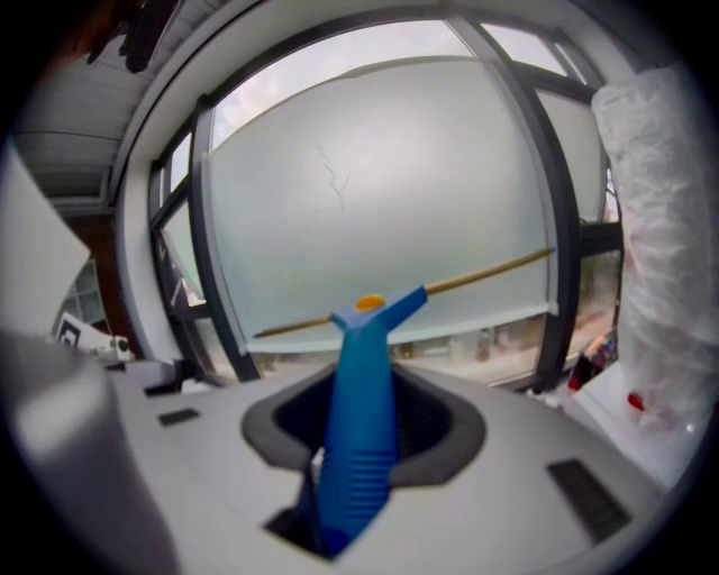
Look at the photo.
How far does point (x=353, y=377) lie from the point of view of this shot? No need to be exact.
Roughly 8 centimeters from the viewpoint.

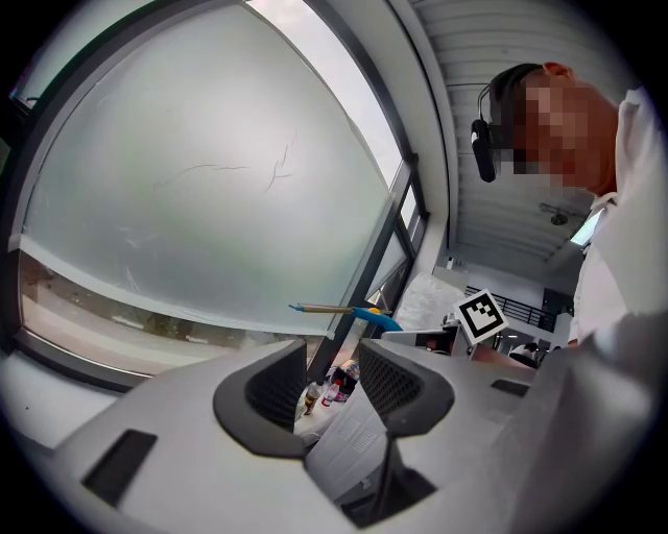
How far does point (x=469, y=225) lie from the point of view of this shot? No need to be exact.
Roughly 209 centimeters from the viewpoint.

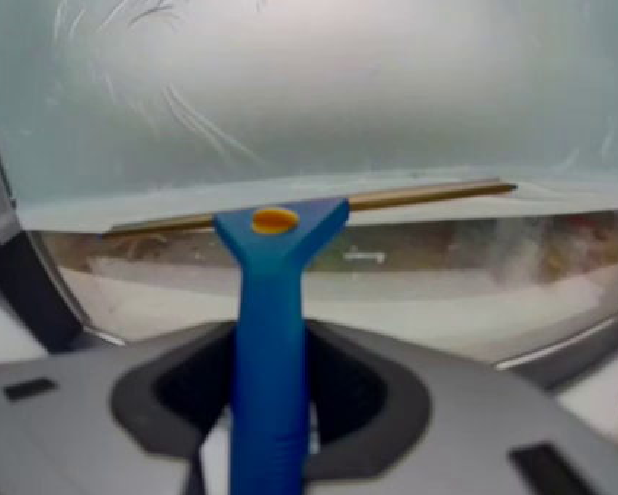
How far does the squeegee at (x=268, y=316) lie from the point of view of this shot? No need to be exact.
Roughly 10 centimeters from the viewpoint.

